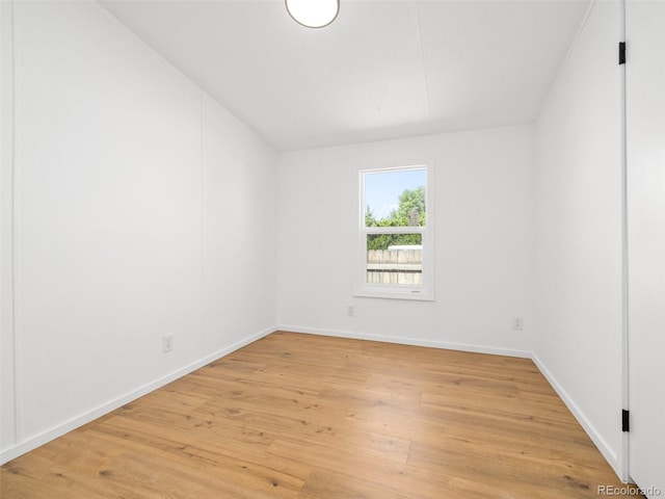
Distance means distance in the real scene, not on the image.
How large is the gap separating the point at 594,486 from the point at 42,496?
7.67 feet

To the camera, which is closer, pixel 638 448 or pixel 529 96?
pixel 638 448

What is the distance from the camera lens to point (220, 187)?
2.98m

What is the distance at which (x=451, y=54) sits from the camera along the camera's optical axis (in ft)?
7.00

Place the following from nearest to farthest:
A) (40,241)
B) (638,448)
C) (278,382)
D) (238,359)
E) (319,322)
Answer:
(638,448) → (40,241) → (278,382) → (238,359) → (319,322)

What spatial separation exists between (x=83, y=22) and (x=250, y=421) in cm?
257

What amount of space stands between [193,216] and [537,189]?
124 inches

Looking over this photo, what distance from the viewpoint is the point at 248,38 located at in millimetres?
2059

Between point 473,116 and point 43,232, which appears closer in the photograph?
point 43,232

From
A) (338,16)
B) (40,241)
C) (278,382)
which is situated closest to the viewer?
(40,241)

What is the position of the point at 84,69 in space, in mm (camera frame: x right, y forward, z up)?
(-1471, 1810, 1070)

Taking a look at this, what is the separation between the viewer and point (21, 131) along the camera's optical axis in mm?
1507

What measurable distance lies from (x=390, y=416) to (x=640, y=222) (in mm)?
1610

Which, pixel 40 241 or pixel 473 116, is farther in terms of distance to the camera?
pixel 473 116

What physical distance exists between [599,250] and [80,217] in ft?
9.43

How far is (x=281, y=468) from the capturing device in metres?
1.44

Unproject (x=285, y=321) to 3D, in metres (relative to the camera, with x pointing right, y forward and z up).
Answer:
(-0.62, 3.99, -0.95)

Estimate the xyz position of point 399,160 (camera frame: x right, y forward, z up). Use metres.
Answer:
(0.78, 3.54, 1.03)

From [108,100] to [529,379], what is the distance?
12.1 ft

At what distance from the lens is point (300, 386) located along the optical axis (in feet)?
7.73

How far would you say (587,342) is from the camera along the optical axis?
1.75 metres

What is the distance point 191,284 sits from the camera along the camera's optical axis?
2.62 meters

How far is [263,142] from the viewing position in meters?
3.69
